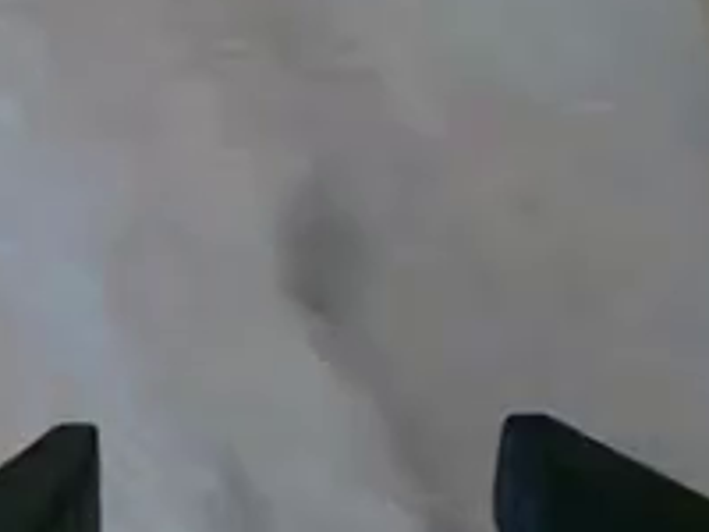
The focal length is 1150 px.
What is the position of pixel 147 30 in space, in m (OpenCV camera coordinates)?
(-0.045, -0.051, 0.244)

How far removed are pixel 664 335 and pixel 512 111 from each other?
5.5cm

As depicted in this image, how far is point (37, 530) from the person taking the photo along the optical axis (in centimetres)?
7.4

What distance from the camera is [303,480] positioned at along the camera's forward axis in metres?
0.21

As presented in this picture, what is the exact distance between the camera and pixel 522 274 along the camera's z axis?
232 millimetres

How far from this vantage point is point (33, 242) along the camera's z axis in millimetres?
222

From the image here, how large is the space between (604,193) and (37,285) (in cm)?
11.6

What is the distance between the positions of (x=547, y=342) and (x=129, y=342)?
3.16 inches

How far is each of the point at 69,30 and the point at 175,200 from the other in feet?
0.15

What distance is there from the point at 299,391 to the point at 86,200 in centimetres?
5.7

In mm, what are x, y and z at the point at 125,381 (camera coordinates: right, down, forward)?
(-43, 22, 213)

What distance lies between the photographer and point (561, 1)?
259 mm

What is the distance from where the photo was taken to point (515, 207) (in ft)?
0.78

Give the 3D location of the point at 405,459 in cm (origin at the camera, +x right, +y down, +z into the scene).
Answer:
(0.9, 3.6, 21.5)

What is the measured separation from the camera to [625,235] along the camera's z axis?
238 millimetres

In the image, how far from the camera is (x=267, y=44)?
0.25 metres

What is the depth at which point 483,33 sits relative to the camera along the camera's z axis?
0.831ft

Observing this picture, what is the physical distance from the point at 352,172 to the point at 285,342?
0.04 m
